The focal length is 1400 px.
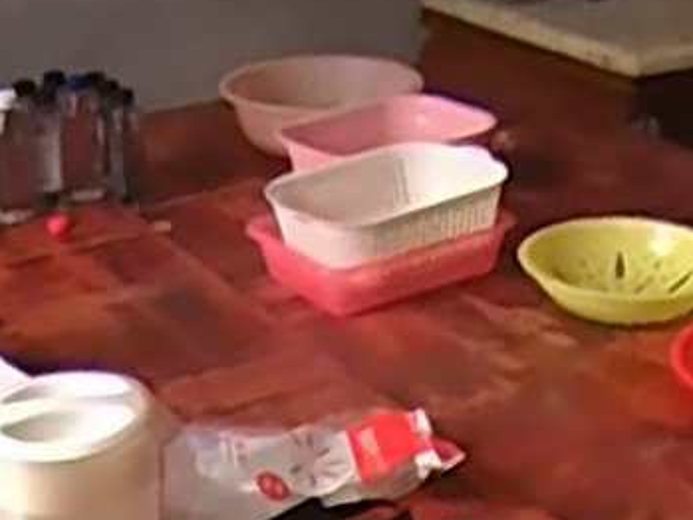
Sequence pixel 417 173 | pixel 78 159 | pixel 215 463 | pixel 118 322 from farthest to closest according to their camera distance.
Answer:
pixel 78 159
pixel 417 173
pixel 118 322
pixel 215 463

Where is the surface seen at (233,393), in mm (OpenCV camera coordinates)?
(-127, 150, 1566)

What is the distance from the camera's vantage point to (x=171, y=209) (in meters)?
2.219

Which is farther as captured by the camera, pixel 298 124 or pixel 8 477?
pixel 298 124

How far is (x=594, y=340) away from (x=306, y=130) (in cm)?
69.7

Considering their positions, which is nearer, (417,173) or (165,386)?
(165,386)

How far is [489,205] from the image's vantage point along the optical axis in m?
1.821

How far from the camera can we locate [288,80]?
2.581m

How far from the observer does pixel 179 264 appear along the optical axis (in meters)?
1.841

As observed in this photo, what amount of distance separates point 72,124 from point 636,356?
950mm

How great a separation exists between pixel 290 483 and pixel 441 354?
1.293ft

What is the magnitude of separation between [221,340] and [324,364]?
0.417 feet

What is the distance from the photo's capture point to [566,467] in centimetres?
138.3

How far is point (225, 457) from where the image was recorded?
51.46 inches

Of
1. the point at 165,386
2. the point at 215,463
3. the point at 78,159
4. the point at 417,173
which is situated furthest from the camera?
the point at 78,159

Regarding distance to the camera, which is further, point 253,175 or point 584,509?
point 253,175

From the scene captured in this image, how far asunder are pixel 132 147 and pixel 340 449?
1.013 meters

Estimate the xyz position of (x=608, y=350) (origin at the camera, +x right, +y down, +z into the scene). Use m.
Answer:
(0.315, 0.109, 1.690)

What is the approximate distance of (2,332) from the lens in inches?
67.19

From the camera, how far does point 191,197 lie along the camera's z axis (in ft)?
7.341

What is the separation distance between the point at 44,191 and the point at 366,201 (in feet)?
1.800

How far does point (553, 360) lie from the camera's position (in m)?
1.649

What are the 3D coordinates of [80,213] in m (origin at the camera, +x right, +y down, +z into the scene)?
(-0.386, -0.068, 2.035)
